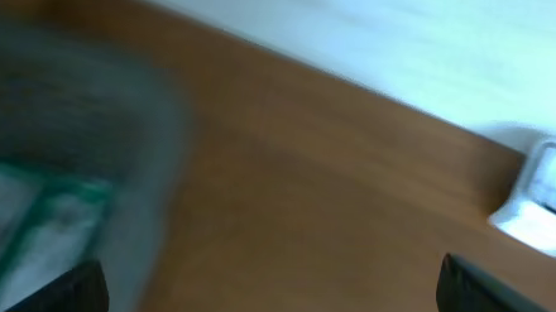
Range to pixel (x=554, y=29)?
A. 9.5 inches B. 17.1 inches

B.

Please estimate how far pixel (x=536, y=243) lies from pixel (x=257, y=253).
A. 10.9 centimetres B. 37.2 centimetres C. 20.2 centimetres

B.

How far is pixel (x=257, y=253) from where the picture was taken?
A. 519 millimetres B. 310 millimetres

A.

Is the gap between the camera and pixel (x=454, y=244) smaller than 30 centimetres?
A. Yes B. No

B.

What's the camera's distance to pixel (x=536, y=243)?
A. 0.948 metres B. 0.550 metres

B.

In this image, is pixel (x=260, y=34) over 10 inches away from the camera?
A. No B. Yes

B.

